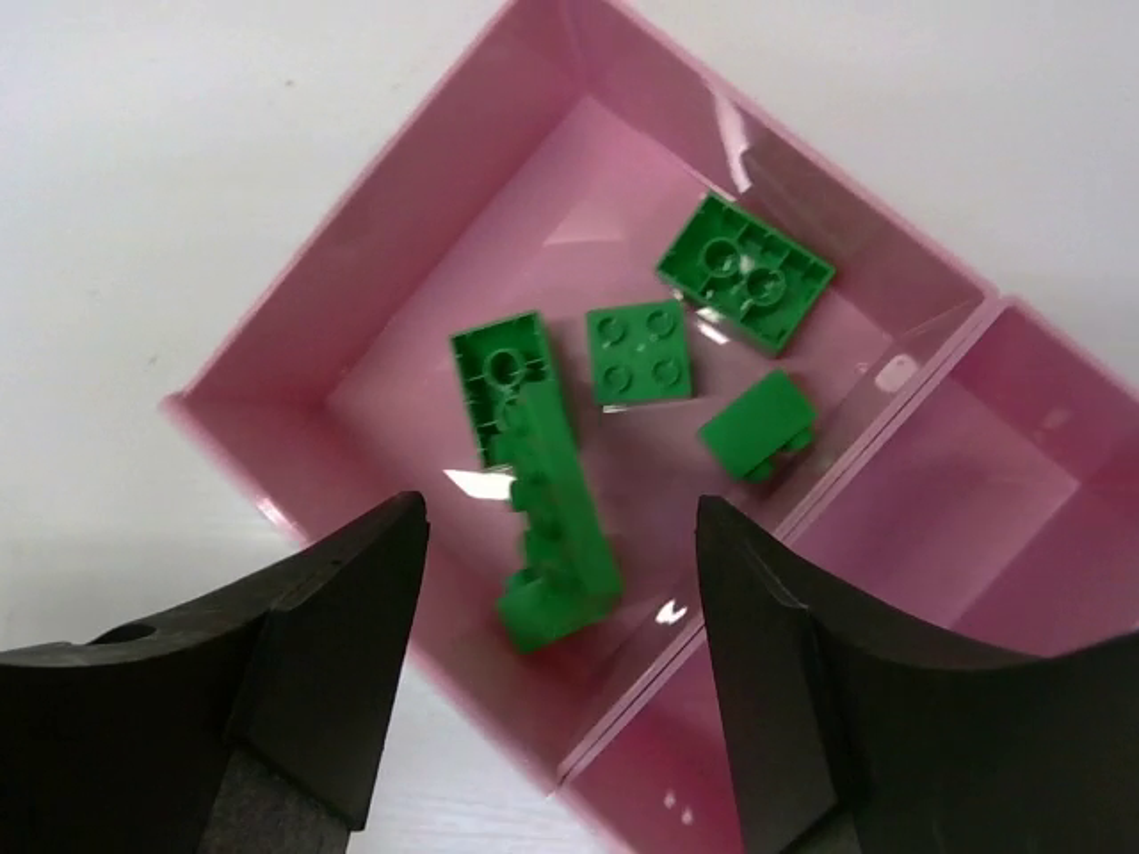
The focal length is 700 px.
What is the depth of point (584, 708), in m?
0.205
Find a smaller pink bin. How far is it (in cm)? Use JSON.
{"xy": [992, 491], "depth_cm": 22.8}
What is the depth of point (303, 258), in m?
0.193
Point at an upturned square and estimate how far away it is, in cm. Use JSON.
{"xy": [746, 269], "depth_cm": 22.6}
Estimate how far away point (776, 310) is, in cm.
22.5
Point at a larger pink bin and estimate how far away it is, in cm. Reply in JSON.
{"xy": [356, 269], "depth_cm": 21.7}
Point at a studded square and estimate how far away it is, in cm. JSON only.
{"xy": [641, 353], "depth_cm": 22.6}
